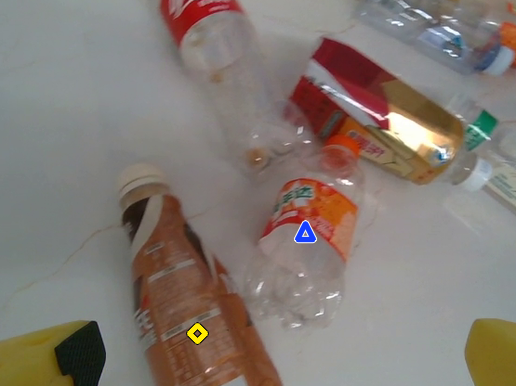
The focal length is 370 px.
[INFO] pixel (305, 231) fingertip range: 12.7cm
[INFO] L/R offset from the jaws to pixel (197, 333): 4.0cm left
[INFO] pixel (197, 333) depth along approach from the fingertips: 6.0cm
